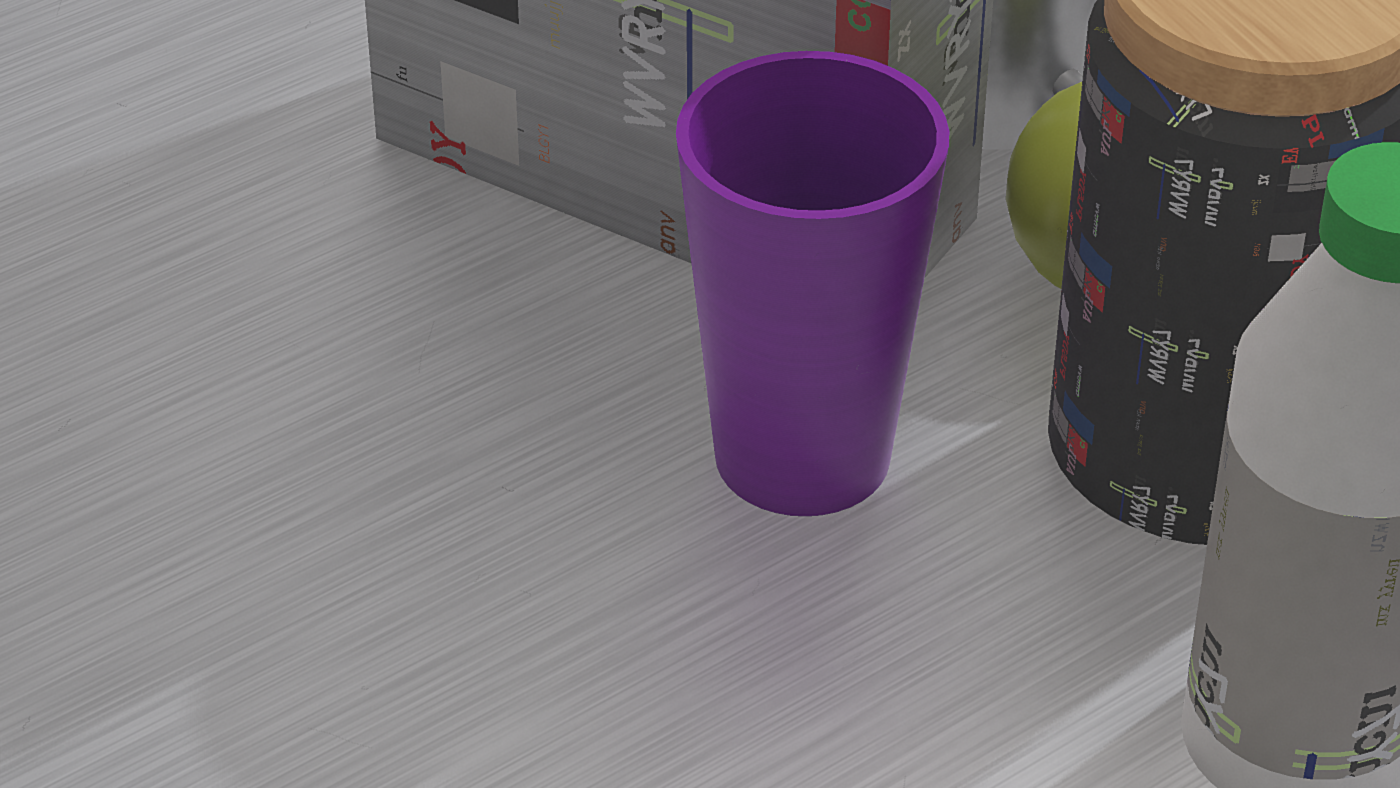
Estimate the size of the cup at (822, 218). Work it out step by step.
Actual size ≈ 11.8 cm
Opposite edges: (802, 51), (857, 503)
Size in the image = √((857 - 802)² + (503 - 51)²) = 455 px
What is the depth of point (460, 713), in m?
0.778
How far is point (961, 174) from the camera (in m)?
0.892
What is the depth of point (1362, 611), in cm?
70.6
